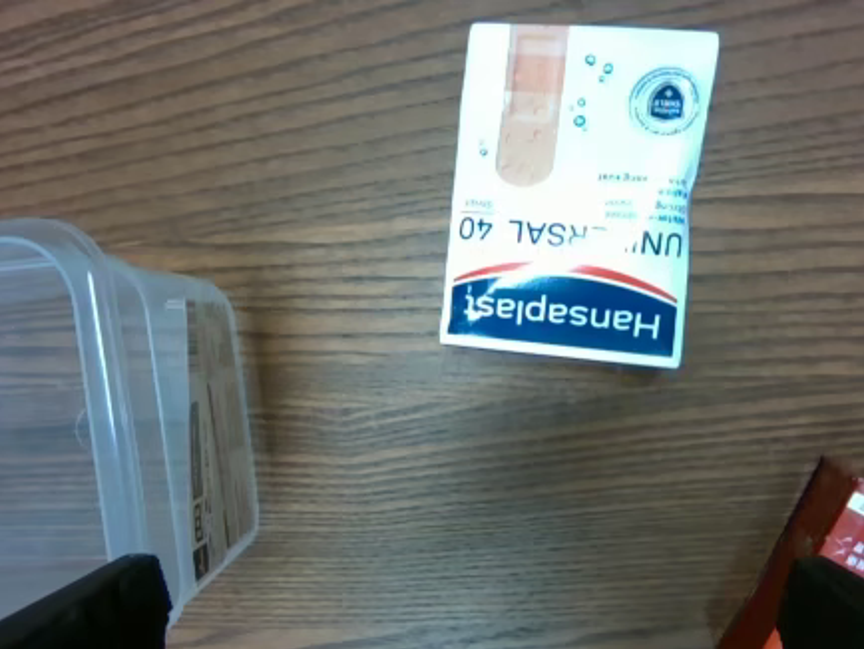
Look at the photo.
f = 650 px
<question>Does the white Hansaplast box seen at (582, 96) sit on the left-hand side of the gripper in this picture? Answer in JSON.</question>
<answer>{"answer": false}</answer>
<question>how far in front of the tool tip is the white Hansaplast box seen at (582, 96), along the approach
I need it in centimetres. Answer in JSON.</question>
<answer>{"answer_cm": 15.0}</answer>
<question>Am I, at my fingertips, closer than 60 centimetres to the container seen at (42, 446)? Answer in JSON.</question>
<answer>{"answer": true}</answer>
